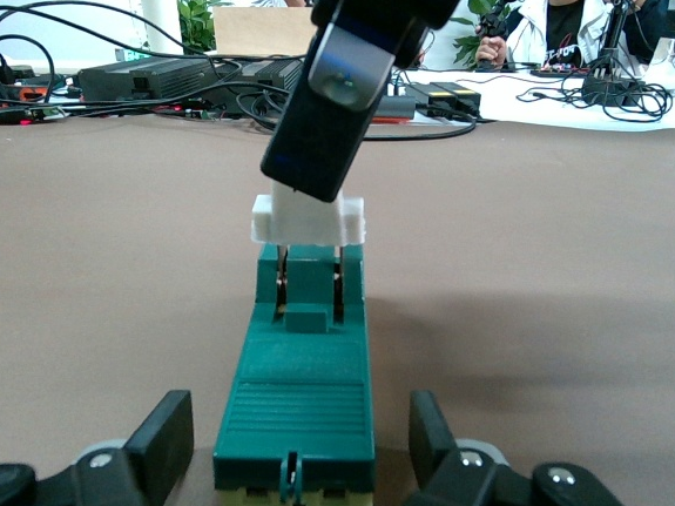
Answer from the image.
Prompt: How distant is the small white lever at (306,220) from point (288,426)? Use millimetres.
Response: The distance is about 73 millimeters.

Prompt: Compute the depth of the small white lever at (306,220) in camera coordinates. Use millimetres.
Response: It's 167 millimeters away.

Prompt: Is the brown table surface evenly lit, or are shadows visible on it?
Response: Soft shadows are visible.

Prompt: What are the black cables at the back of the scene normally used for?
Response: Such cables are normally used to carry electrical power or data between devices.

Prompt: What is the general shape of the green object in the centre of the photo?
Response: The green object is elongated and roughly rectangular.

